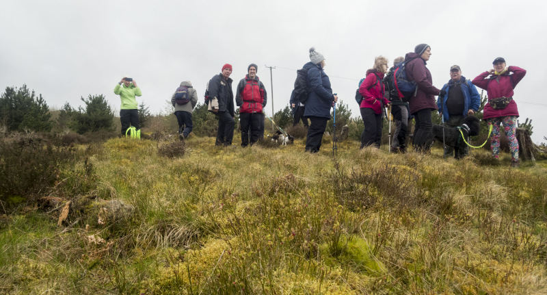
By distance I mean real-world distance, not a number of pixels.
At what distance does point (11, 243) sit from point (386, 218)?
2.56m

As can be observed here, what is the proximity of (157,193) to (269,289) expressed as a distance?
178 centimetres

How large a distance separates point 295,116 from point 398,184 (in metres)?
9.45

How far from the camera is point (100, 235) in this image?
195 cm

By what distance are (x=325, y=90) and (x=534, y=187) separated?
3.40 m

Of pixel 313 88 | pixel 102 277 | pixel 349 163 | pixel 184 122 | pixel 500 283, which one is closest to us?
pixel 500 283

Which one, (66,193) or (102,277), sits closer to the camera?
(102,277)

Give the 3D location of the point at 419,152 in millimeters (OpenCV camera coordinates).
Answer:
(2756, 103, 5016)

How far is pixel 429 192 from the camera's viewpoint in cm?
288

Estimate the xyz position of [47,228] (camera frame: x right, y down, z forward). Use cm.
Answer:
(-174, 62, 204)

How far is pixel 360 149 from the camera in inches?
221

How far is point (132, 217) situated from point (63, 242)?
0.46 meters

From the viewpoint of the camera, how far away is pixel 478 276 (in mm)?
1357

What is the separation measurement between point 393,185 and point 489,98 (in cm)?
505

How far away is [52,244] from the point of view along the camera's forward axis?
5.99 feet

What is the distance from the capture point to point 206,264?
1.48 meters

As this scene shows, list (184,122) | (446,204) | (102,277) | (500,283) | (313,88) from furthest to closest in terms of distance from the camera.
(184,122)
(313,88)
(446,204)
(102,277)
(500,283)

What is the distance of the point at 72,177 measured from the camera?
2.85m

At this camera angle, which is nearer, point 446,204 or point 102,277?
point 102,277

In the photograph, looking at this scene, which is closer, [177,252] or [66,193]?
[177,252]

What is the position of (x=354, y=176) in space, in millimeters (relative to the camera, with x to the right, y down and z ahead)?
(845, 300, 2771)

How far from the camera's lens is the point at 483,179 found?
3.57 metres

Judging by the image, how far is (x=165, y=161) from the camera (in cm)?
440
